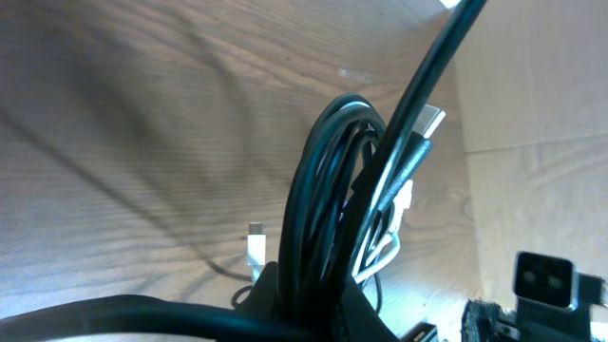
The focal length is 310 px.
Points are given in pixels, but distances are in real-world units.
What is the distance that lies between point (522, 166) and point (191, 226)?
2.570 feet

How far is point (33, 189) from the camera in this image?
197mm

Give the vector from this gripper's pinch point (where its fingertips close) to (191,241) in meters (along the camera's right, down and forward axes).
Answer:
(-0.099, 0.028, 0.173)

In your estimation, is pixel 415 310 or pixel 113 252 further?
pixel 415 310

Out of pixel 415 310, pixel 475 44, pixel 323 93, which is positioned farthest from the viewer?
pixel 475 44

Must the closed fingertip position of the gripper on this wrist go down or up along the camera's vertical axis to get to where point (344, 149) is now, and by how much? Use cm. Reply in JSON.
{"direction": "up", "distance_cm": 4.1}

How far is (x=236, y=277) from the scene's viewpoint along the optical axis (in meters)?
0.294

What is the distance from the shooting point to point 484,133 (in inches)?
31.24

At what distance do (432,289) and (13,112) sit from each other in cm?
65.5

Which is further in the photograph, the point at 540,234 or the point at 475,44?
the point at 475,44

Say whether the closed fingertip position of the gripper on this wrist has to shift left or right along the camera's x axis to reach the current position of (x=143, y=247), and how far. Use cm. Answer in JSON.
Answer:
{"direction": "left", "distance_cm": 12.7}

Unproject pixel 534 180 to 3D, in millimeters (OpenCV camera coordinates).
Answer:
(540, 23, 724)

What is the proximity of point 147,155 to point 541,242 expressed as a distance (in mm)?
850

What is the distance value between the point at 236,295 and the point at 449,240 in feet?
1.831

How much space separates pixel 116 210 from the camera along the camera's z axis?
229 millimetres

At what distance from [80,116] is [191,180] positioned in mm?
94

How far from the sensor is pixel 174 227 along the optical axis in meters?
0.259

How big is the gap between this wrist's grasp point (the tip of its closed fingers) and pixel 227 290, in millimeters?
219

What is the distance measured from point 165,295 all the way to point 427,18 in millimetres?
782

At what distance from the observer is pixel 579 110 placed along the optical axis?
66.3cm

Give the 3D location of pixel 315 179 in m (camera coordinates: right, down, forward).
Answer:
(0.003, 0.002, 0.089)

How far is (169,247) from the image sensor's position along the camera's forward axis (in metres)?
0.254

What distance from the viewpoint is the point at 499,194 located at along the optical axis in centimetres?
77.8

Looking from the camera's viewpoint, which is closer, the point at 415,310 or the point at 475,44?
the point at 415,310

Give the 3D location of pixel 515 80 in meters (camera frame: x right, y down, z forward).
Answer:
(0.508, -0.222, 0.743)

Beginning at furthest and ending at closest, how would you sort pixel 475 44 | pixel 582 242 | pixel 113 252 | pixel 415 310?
pixel 475 44
pixel 582 242
pixel 415 310
pixel 113 252

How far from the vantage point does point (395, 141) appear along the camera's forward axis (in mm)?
78
